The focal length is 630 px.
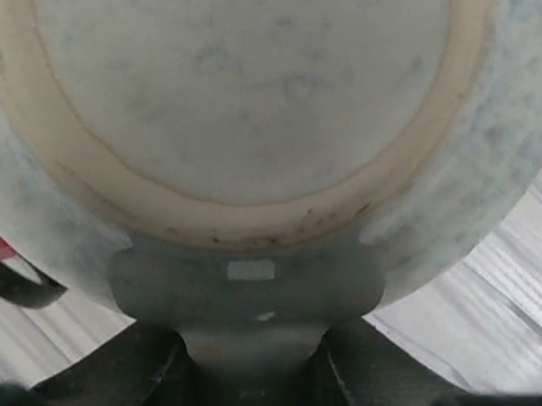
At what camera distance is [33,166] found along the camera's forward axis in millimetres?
87

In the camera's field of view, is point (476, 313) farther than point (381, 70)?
Yes

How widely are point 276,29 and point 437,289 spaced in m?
0.224

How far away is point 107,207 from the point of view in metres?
0.088

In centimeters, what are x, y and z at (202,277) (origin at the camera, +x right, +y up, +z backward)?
(-1.0, -1.1, -9.0)

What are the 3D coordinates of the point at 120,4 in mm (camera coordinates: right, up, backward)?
(-20, 26, -82)

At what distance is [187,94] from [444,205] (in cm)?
3.9

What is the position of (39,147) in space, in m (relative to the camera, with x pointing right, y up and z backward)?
(-0.032, 0.008, -0.086)

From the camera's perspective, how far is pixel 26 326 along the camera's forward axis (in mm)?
316

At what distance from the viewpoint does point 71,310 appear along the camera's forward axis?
313 millimetres

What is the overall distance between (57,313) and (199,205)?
0.252 m

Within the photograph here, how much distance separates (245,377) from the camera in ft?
0.281

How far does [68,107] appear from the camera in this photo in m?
0.085

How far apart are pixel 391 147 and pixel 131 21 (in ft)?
0.126

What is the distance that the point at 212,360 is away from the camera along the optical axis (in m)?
0.091

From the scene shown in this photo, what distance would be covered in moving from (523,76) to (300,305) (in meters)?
0.044

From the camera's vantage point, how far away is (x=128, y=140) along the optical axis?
0.085 metres

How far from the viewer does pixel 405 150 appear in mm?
86

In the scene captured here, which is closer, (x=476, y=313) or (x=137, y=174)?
(x=137, y=174)

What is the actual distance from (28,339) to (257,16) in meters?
0.278
